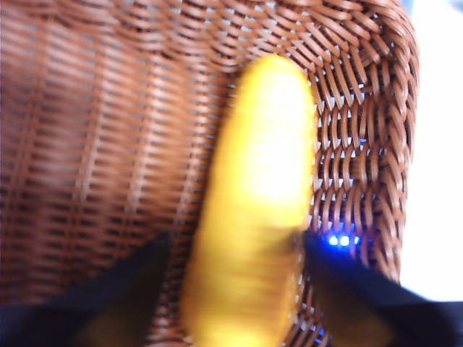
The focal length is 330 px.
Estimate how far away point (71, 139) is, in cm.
13.8
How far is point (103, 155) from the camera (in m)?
0.144
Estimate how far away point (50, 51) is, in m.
0.133
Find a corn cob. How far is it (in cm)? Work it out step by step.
Position in the image: (257, 217)
Endpoints: (204, 196), (308, 209)
Span in pixels = √((308 - 204)² + (209 - 196)²) = 105 px
Actual span ≈ 4.8 cm
Distance = focal length · actual span / span in pixels = 330 · 4.8 / 105 = 15.1 cm
